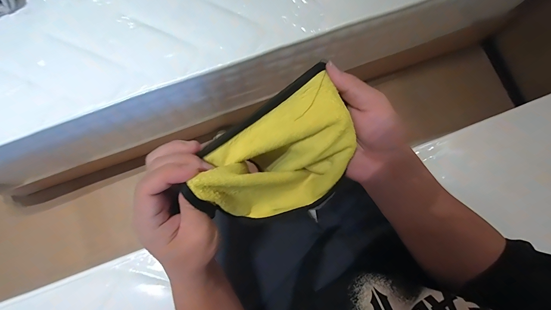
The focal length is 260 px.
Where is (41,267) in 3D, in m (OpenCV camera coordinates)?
(-0.948, 0.456, 1.063)

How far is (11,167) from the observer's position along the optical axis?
0.65m

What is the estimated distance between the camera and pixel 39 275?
1.05 m

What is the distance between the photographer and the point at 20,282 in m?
1.01

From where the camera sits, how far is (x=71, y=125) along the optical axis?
1.899 ft

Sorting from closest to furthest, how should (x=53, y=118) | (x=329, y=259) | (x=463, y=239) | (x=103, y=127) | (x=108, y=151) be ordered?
1. (x=463, y=239)
2. (x=329, y=259)
3. (x=53, y=118)
4. (x=103, y=127)
5. (x=108, y=151)

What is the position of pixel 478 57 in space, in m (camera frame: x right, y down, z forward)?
(0.954, -0.458, 1.238)

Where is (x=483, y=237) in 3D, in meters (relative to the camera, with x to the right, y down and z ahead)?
(0.245, 0.097, 0.309)

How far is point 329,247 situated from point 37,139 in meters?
0.67

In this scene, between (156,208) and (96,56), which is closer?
(156,208)

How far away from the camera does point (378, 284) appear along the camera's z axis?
332 millimetres

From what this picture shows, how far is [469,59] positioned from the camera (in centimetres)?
125.2

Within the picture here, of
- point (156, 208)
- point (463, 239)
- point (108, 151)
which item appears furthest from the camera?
point (108, 151)

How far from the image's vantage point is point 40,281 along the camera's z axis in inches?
40.91

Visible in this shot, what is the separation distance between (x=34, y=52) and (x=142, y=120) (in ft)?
0.82

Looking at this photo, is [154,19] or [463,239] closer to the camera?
[463,239]

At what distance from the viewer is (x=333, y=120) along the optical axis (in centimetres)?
22.6

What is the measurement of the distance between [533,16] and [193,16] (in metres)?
1.23

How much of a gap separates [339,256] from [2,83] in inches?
30.17

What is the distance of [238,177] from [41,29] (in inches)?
26.33

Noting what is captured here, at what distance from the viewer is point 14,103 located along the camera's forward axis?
1.834 ft

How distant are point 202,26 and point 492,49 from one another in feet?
4.24

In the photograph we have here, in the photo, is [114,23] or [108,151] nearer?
[114,23]
